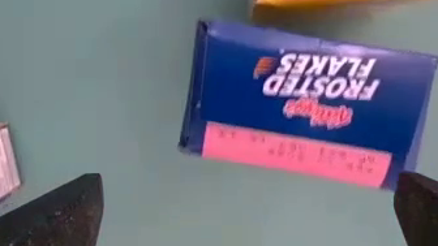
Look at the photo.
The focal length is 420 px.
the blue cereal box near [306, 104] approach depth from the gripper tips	22 millimeters
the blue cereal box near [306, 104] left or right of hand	right
